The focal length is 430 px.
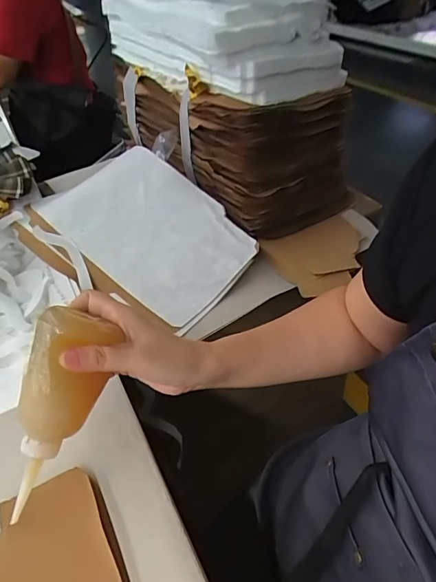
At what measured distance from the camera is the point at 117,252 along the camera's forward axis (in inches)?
23.53

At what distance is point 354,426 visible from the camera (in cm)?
47.2

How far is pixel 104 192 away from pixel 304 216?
0.993 feet

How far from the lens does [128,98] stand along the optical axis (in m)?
0.739

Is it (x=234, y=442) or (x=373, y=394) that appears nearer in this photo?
(x=373, y=394)

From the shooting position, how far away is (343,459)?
44.1 cm

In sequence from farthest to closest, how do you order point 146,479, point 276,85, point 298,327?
point 276,85
point 298,327
point 146,479

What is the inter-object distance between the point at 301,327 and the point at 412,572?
0.732ft

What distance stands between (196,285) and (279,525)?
29.3 centimetres

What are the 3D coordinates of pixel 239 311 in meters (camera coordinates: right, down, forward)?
(0.028, 0.027, 0.554)

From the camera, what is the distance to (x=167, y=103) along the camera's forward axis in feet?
2.110

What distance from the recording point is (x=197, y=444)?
0.806 metres

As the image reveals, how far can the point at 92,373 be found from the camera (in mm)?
343

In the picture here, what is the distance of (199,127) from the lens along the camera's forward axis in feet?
1.964

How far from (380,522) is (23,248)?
0.557 meters

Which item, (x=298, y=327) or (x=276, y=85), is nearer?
(x=298, y=327)

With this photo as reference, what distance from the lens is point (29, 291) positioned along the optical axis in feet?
1.877

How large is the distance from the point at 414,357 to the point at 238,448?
602 millimetres

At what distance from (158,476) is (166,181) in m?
0.399

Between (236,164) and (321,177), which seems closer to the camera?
(236,164)

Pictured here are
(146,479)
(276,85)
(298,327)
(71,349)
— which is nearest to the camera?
(71,349)

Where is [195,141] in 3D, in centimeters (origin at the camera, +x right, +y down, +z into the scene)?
(-3.2, -21.5, 62.5)

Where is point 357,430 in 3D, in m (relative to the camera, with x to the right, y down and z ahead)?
(0.148, 0.148, 0.461)
